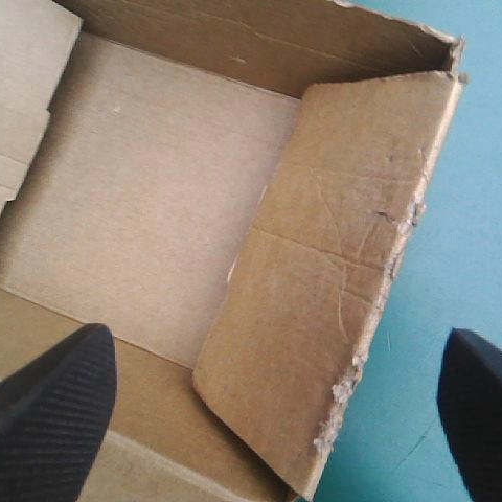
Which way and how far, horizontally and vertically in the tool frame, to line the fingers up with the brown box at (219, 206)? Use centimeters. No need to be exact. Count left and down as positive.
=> [3, 2]
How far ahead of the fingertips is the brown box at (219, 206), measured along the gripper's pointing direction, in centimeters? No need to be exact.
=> 18
